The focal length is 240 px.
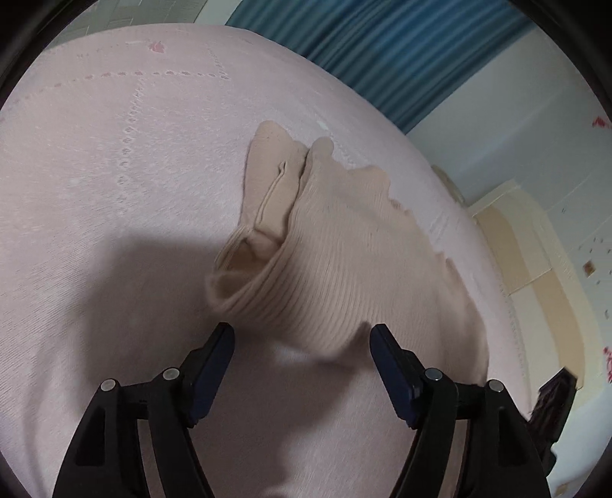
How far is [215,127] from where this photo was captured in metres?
0.202

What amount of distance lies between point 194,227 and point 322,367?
0.128 m

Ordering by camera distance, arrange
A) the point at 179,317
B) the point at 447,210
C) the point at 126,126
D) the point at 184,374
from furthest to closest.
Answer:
the point at 447,210 > the point at 126,126 > the point at 179,317 > the point at 184,374

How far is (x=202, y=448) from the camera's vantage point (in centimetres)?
8.3

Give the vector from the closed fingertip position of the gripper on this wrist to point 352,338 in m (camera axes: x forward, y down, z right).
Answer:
(0.011, 0.010, 0.032)

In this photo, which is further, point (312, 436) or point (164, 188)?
point (164, 188)

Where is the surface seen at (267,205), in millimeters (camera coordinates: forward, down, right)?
(169, -44, -25)

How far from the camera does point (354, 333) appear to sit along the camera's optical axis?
5.60 inches

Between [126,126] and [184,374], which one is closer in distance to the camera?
[184,374]

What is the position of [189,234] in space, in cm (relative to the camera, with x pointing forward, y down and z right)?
(14.0, -2.1, -7.3)

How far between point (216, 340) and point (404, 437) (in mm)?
185

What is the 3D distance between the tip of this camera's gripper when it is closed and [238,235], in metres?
0.073

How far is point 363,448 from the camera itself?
129mm

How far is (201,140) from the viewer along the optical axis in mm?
181

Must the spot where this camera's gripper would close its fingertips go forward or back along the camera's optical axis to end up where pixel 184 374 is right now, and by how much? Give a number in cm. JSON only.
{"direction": "back", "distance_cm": 6.0}

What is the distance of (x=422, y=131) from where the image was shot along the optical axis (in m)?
1.735

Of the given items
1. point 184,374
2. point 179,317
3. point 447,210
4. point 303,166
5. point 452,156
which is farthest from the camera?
point 452,156

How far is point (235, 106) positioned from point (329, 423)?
1.124 ft

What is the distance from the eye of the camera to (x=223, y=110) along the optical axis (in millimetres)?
224

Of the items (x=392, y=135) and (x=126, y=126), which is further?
(x=392, y=135)

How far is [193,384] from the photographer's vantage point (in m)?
0.066

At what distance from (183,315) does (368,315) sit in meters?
0.117

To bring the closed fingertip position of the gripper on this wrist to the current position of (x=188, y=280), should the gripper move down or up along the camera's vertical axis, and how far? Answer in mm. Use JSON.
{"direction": "up", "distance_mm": 27}

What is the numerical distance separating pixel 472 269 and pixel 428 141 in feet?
5.909

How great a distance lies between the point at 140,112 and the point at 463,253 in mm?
805

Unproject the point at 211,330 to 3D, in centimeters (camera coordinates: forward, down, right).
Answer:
(12.2, 3.6, -5.1)

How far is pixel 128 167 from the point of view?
0.128m
